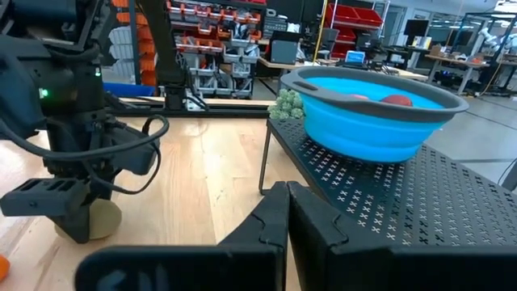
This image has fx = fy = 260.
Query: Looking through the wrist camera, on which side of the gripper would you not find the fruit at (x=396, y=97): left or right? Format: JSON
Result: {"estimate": "left"}
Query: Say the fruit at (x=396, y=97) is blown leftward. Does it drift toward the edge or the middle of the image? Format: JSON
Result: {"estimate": "the middle"}
